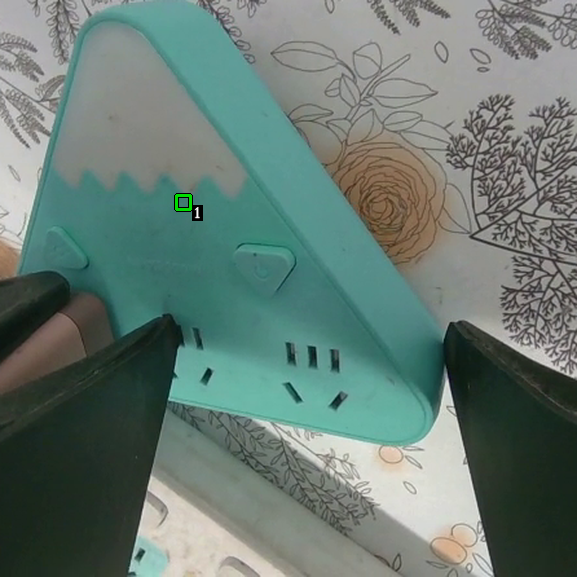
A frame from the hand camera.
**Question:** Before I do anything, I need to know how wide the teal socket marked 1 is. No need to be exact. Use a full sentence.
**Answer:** Measured across, the teal socket marked 1 comes to 0.11 meters.

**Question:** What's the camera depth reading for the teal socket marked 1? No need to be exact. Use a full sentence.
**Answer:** The teal socket marked 1 appears at a camera distance of 0.13 meters.

